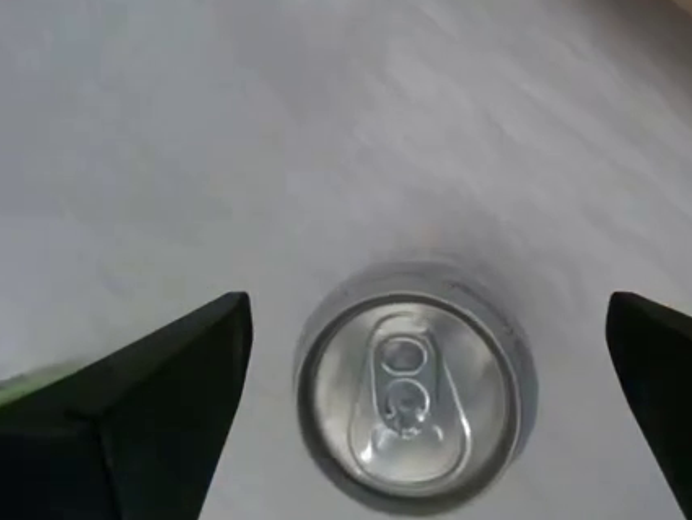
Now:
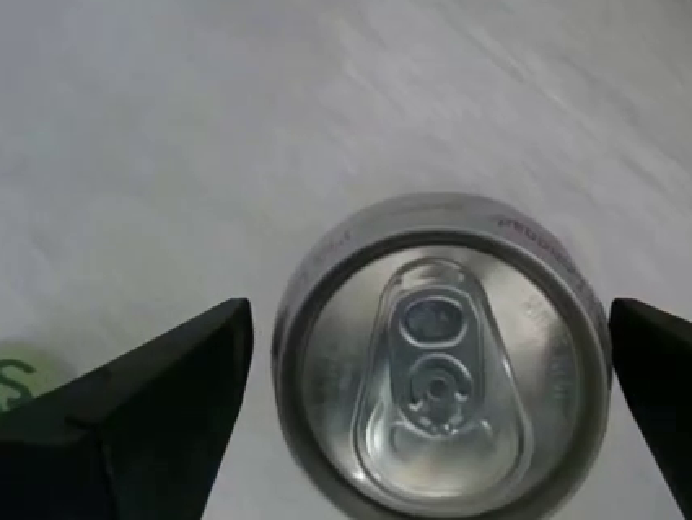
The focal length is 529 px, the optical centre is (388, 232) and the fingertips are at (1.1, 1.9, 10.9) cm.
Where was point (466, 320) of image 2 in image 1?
[426, 356]
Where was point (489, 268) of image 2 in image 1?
[443, 320]
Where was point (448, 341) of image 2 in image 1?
[412, 370]
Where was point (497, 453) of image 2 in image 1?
[445, 451]
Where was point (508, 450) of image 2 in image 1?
[454, 449]
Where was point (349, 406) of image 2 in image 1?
[344, 412]
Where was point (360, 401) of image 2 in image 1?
[352, 409]
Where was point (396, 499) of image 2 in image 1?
[375, 481]
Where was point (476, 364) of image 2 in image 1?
[432, 387]
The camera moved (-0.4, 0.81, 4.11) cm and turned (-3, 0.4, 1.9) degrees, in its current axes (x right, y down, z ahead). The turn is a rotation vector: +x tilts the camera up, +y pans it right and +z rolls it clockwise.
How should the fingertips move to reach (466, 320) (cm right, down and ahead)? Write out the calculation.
In image 1: (426, 356)
Lens distortion: small
Corrected for the turn = (426, 356) rotated by (3, -0.4, -1.9) degrees = (425, 326)
Shift in x = 425 - 466 = -41 px
Pixels from centre = 425 - 388 = 37 px
Depth = (focal length * move right - pixels from centre * move ahead) / shift = (529 * (-0.4) - 37 * 4.11) / (-41) = (-211.6 - 152.07) / (-41) = -363.67 / (-41) = 8.9 cm
Right of the camera = (x - centre x) * depth / focal length = (466 - 388) * 8.9 / 529 = 1.3 cm
Down from the camera = (y - centre y) * depth / focal length = (320 - 232) * 8.9 / 529 = 1.5 cm
From the fingertips = (right, down, depth) - fingertips = (1.3, 1.5, 8.9) - (1.1, 1.9, 10.9) = (0.2, -0.4, -2.0) cm
Would the fingertips close on that exact spot? maybe
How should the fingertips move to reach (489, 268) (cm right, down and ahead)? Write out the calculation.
In image 1: (443, 320)
Lens distortion: small
Corrected for the turn = (443, 320) rotated by (3, -0.4, -1.9) degrees = (441, 290)
Shift in x = 441 - 489 = -48 px
Pixels from centre = 441 - 388 = 53 px
Depth = (focal length * move right - pixels from centre * move ahead) / shift = (529 * (-0.4) - 53 * 4.11) / (-48) = (-211.6 - 217.83) / (-48) = -429.43 / (-48) = 8.9 cm
Right of the camera = (x - centre x) * depth / focal length = (489 - 388) * 8.9 / 529 = 1.7 cm
Down from the camera = (y - centre y) * depth / focal length = (268 - 232) * 8.9 / 529 = 0.6 cm
From the fingertips = (right, down, depth) - fingertips = (1.7, 0.6, 8.9) - (1.1, 1.9, 10.9) = (0.6, -1.3, -2.0) cm
Would the fingertips close on that exact spot? no
